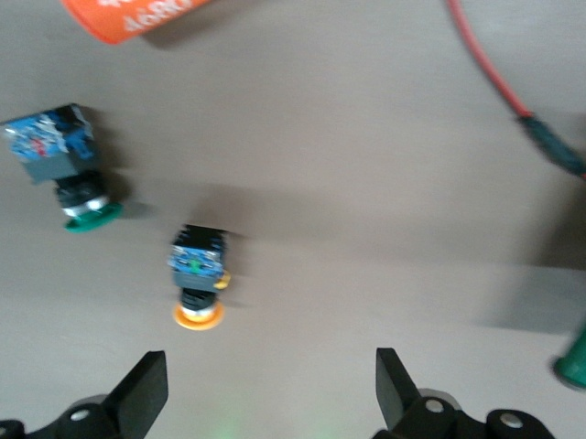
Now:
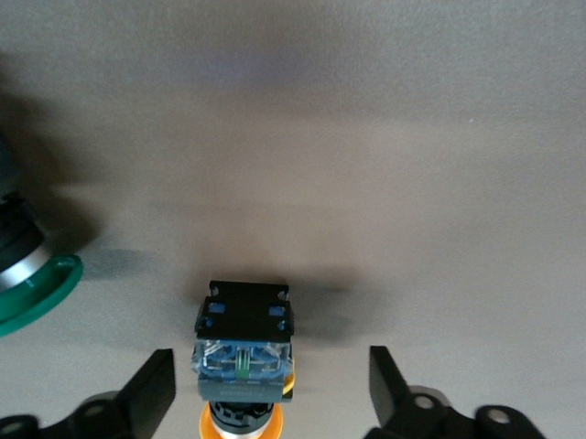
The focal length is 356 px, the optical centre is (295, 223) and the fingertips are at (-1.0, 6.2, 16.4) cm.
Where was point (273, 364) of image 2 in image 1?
[210, 265]
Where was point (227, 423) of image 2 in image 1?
[186, 302]
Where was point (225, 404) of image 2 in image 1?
[186, 290]
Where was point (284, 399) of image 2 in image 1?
[218, 291]
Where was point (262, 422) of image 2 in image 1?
[206, 303]
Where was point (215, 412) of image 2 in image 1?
[181, 297]
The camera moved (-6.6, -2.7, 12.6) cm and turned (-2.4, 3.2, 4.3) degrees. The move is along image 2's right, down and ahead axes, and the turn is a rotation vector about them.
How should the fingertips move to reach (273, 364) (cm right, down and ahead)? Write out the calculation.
In image 1: (210, 265)
Lens distortion: small
With the camera's turn undone = (210, 265) rotated by (2.4, -3.2, -4.3) degrees = (192, 258)
Parallax in y = 258 − 364 = -106 px
Pixels from centre = 258 − 223 = 35 px
Depth = (focal length × move down − pixels from centre × move ahead) ÷ parallax = (356 × (-2.7) − 35 × 12.6) ÷ (-106) = (-961.2 − 441) ÷ (-106) = -1402.2 ÷ (-106) = 13.2 cm
Right of the camera = (x − centre x) × depth ÷ focal length = (273 − 295) × 13.2 ÷ 356 = -0.8 cm
Down from the camera = (y − centre y) × depth ÷ focal length = (364 − 223) × 13.2 ÷ 356 = 5.2 cm
From the fingertips = (right, down, depth) − fingertips = (-0.8, 5.2, 13.2) − (-1.0, 6.2, 16.4) = (0.2, -1.0, -3.2) cm
Between the fingers? maybe
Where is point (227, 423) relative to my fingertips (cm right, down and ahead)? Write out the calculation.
In image 1: (186, 302)
Lens distortion: small
With the camera's turn undone = (186, 302) rotated by (2.4, -3.2, -4.3) degrees = (171, 297)
Parallax in y = 297 − 423 = -126 px
Pixels from centre = 297 − 223 = 74 px
Depth = (focal length × move down − pixels from centre × move ahead) ÷ parallax = (356 × (-2.7) − 74 × 12.6) ÷ (-126) = (-961.2 − 932.4) ÷ (-126) = -1893.6 ÷ (-126) = 15.0 cm
Right of the camera = (x − centre x) × depth ÷ focal length = (227 − 295) × 15.0 ÷ 356 = -2.9 cm
Down from the camera = (y − centre y) × depth ÷ focal length = (423 − 223) × 15.0 ÷ 356 = 8.4 cm
From the fingertips = (right, down, depth) − fingertips = (-2.9, 8.4, 15.0) − (-1.0, 6.2, 16.4) = (-1.9, 2.2, -1.4) cm
Between the fingers? no
